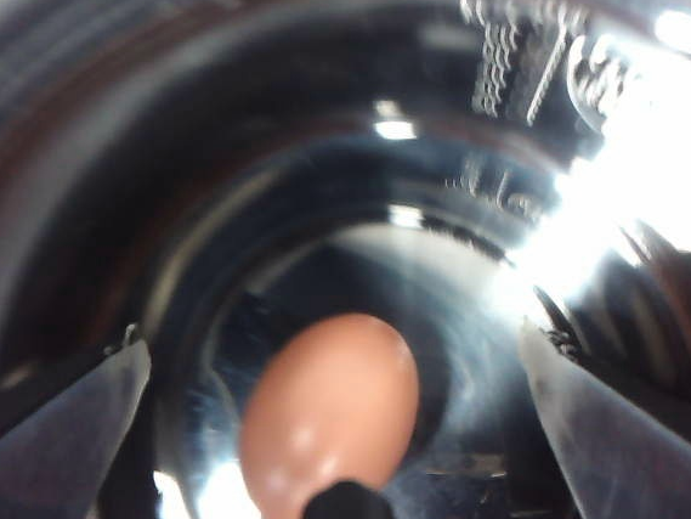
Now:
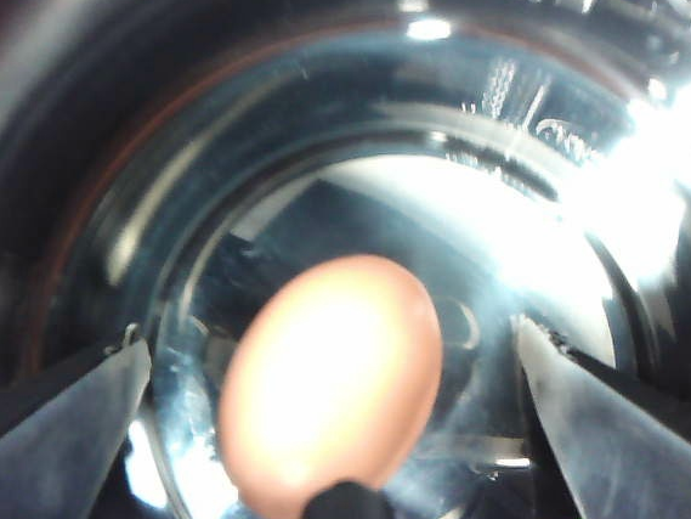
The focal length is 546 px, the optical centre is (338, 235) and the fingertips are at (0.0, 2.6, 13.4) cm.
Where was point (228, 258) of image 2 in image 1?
[243, 313]
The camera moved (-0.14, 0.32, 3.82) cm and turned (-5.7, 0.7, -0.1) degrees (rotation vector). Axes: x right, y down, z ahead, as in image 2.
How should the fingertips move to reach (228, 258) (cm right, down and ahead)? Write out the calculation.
Match in image 1: (243, 313)
Lens distortion: small
Corrected for the turn = (243, 313) rotated by (5.7, -0.7, 0.1) degrees = (237, 258)
Parallax in x = 237 - 228 = 9 px, too small to triangulate
Depth by eye ≈ 16.0 cm
Right of the camera = (x - centre x) * depth / focal length = (228 - 338) * 16.0 / 546 = -3.2 cm
Down from the camera = (y - centre y) * depth / focal length = (258 - 235) * 16.0 / 546 = 0.7 cm
Offset = (right, down, depth) - fingertips = (-3.2, 0.7, 16.0) - (0.0, 2.6, 13.4) = (-3.2, -1.9, 2.6) cm
Between the fingers? no
